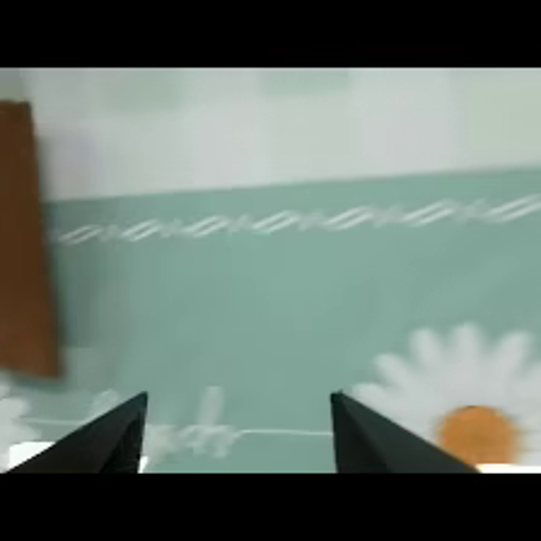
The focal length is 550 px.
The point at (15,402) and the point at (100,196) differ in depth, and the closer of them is the point at (100,196).
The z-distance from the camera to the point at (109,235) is 29.3 centimetres.
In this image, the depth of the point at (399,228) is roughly 25.3 centimetres.
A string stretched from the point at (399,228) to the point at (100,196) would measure 15.1 centimetres.
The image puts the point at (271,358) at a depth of 28.7 centimetres.
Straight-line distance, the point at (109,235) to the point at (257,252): 8.0 centimetres.
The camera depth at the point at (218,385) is 30.1 centimetres.
